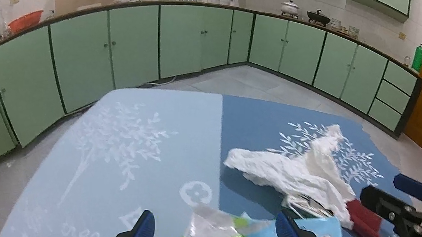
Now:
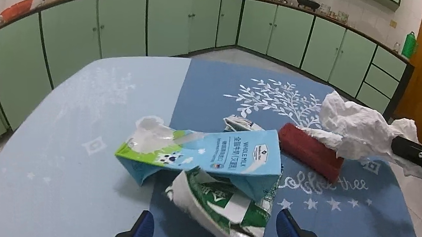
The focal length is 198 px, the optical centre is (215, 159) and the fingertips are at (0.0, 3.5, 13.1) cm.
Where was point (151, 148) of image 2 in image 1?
out of view
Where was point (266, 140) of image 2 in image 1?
[330, 229]
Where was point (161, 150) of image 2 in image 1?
out of view
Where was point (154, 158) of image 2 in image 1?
out of view
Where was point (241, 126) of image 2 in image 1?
[303, 208]
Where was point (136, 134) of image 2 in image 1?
[193, 224]
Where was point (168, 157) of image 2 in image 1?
out of view
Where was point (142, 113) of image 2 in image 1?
[184, 176]
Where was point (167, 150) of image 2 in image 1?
out of view
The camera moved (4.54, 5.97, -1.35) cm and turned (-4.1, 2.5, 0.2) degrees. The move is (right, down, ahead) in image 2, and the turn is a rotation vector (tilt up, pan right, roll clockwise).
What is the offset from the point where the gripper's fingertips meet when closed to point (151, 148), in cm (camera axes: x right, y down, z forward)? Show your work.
Same point in image 1: out of view, so can't triangulate
Depth ≈ 14.5 cm
Right of the camera ≈ -4.9 cm
Down from the camera ≈ -0.8 cm
From the fingertips = (right, down, depth) - fingertips = (-4.9, -0.8, 14.5) - (0.0, 3.5, 13.1) = (-4.9, -4.3, 1.4) cm
Would closing now pinch that exact spot? no
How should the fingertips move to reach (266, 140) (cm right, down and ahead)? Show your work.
Same point in image 1: (330, 229)
Lens distortion: too large to triangulate
Depth ≈ 14.0 cm
Right of the camera = (x - centre x) · depth / focal length = (266 - 215) · 14.0 / 198 = 3.6 cm
Down from the camera = (y - centre y) · depth / focal length = (140 - 159) · 14.0 / 198 = -1.3 cm
From the fingertips = (right, down, depth) - fingertips = (3.6, -1.3, 14.0) - (0.0, 3.5, 13.1) = (3.6, -4.8, 0.9) cm
Would closing now pinch that exact spot? no
